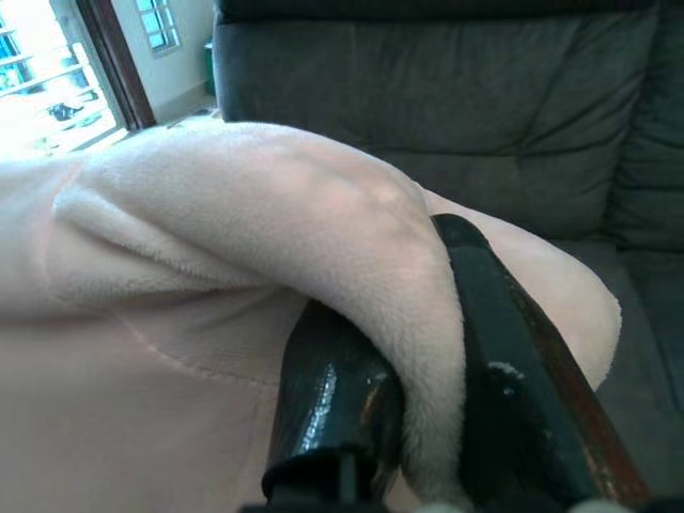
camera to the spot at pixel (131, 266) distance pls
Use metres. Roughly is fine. 0.08 metres.
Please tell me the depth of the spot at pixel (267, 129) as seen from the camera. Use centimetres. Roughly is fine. 8 centimetres.
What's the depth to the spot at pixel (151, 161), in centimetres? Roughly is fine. 7 centimetres.
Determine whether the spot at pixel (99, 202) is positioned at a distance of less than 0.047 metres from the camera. No.
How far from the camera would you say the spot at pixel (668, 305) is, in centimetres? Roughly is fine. 54 centimetres.
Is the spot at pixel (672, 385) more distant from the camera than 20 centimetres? Yes.
